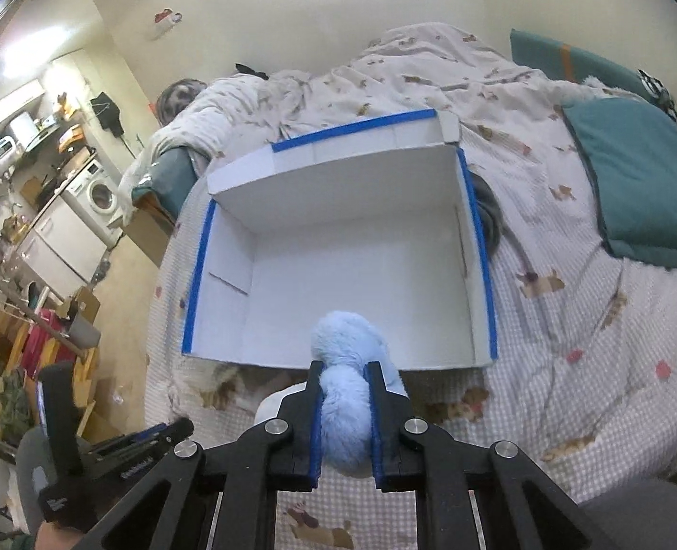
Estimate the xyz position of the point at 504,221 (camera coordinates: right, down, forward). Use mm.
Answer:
(252, -86, 395)

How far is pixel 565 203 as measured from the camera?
378 mm

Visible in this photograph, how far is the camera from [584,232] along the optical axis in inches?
13.04

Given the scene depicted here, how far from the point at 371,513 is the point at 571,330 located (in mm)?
314

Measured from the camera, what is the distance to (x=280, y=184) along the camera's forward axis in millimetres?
369

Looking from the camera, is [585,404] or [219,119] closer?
[585,404]

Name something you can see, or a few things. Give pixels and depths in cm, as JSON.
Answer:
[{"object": "blue fluffy scrunchie", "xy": [348, 375], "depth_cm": 10.3}, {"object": "box", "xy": [339, 271], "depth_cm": 41.4}]

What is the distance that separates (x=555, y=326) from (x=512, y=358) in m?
0.075

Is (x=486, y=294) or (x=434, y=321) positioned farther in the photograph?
(x=434, y=321)

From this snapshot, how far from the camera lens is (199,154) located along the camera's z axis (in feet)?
2.377

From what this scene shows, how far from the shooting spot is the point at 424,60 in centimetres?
93.8

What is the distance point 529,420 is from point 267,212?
43.8 centimetres

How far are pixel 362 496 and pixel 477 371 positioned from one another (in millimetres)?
191

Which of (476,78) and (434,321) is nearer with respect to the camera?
(434,321)

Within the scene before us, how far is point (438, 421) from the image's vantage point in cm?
27.2

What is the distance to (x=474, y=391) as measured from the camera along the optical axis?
0.285m

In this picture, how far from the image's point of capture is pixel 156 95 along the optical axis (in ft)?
4.330

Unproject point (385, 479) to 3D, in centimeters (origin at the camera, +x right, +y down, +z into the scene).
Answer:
(1.1, 5.0, 5.9)
